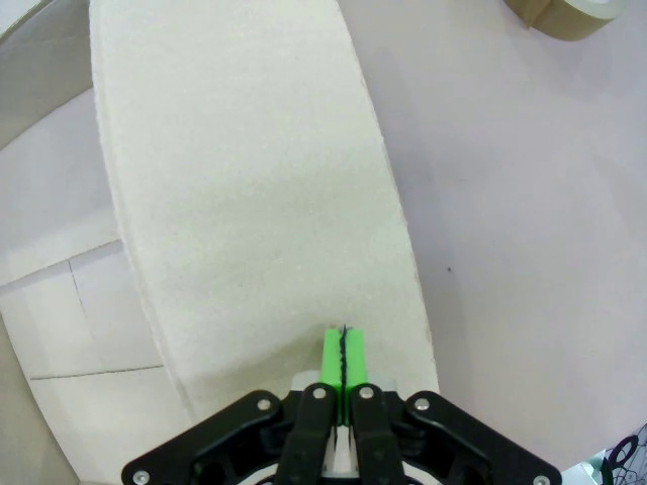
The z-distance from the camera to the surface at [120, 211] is 5.0 inches.
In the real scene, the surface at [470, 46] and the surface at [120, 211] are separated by 9.4 inches, point to point.
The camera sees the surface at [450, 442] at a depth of 3.2 inches.
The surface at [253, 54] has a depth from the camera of 4.9 inches.
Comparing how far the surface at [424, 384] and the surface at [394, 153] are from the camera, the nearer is the surface at [424, 384].
